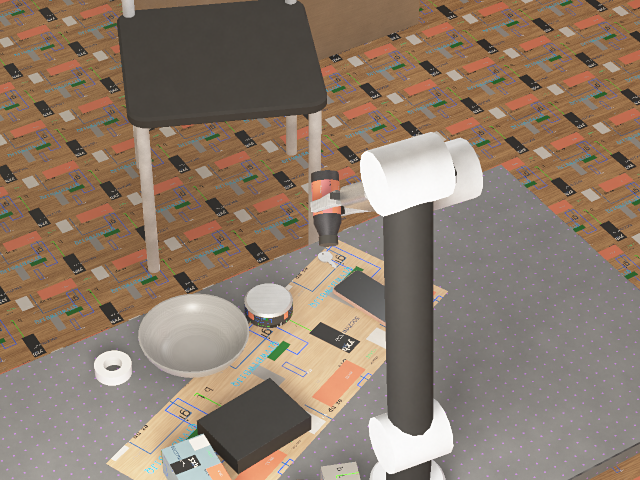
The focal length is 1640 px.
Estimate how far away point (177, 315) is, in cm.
285.0
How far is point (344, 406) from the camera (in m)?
2.73
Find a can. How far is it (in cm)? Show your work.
Position in the image: (268, 305)
Endpoints: (244, 306), (292, 306)
Size in pixels = 292 - 244 = 48 px
Real size ≈ 8.3 cm
Depth = focal length × real size / size in pixels = 1640 × 8.3 / 48 = 283.6 cm
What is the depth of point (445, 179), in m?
2.19
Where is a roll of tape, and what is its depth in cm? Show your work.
Position in the image: (109, 361)
Endpoints: (94, 368), (131, 368)
Size in pixels = 131 - 94 = 37 px
Real size ≈ 6.2 cm
Depth = focal length × real size / size in pixels = 1640 × 6.2 / 37 = 274.8 cm
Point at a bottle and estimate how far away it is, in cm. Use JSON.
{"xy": [330, 215], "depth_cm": 253.5}
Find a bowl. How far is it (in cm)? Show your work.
Position in the image: (193, 335)
Endpoints: (138, 336), (248, 336)
Size in pixels = 248 - 138 = 110 px
Real size ≈ 18.7 cm
Depth = focal length × real size / size in pixels = 1640 × 18.7 / 110 = 278.8 cm
